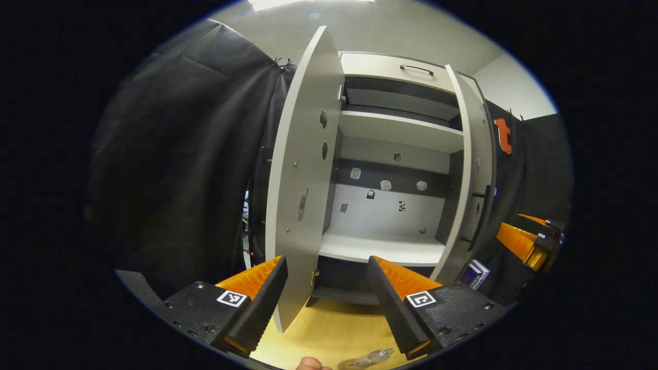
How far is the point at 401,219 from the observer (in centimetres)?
62.4

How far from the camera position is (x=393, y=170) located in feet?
2.063

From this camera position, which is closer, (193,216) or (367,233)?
(193,216)

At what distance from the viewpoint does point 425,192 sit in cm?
59.8

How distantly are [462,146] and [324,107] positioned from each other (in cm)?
52.4

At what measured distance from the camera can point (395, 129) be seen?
0.461 meters

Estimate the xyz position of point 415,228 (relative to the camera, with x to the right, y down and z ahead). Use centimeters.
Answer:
(36.8, 19.9, 60.9)

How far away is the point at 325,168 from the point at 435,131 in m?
0.361

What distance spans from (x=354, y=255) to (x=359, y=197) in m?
0.310

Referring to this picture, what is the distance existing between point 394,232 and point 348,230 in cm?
20.1

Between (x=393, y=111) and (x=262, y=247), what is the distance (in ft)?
3.295

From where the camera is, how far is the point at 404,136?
1.695 ft

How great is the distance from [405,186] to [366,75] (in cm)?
49.2

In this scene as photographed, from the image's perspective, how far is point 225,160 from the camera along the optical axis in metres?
0.525

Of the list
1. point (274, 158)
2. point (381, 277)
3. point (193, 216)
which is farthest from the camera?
point (193, 216)

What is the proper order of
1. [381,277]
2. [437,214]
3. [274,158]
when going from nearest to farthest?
1. [381,277]
2. [274,158]
3. [437,214]

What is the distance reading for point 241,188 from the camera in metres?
0.656

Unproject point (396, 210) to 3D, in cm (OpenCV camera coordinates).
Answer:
(27.8, 10.9, 62.9)

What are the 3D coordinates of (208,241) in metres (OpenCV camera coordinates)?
(-0.456, 0.231, 0.469)

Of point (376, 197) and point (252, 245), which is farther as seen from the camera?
point (252, 245)

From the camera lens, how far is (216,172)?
48.7 centimetres

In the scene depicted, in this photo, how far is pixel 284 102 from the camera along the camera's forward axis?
740 millimetres

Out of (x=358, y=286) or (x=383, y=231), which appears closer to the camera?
(x=358, y=286)
